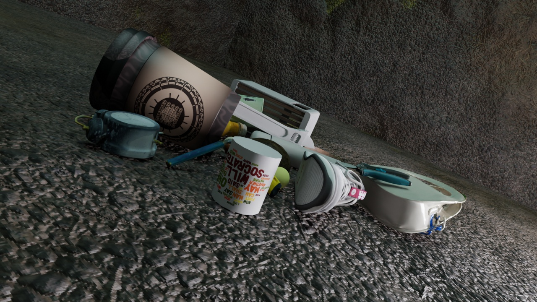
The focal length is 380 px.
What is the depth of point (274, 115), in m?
0.992
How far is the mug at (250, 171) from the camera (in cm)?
56.6
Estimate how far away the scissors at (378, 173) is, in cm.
76.8
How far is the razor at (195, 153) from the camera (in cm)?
62.6
